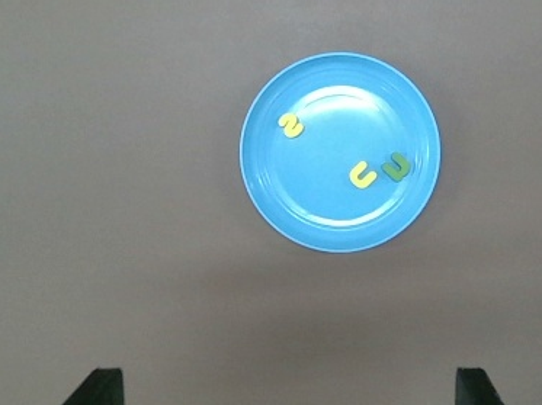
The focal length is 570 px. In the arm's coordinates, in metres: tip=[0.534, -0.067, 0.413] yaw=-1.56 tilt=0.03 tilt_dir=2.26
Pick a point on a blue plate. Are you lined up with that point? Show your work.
Blue plate: pixel (340, 145)
Where the gripper would land: (327, 184)
Gap right in the image ≈ 0.014 m
Gap up in the image ≈ 0.040 m
Image right, in the arm's axes = (cos(yaw), sin(yaw)) = (cos(-1.56), sin(-1.56)) = (0.011, -1.000)
Image up, in the arm's axes = (-sin(yaw), cos(yaw)) = (1.000, 0.011)
Move = gap right × image right + gap up × image up = 0.014 × (0.011, -1.000) + 0.040 × (1.000, 0.011) = (0.040, -0.014) m
Target = tip + move = (0.534, -0.067) + (0.040, -0.014) = (0.574, -0.081) m
Length of the move = √(0.040² + (-0.014)²) = 0.042 m
Lined up (within 0.02 m)? 0.042 ≥ 0.02, so no
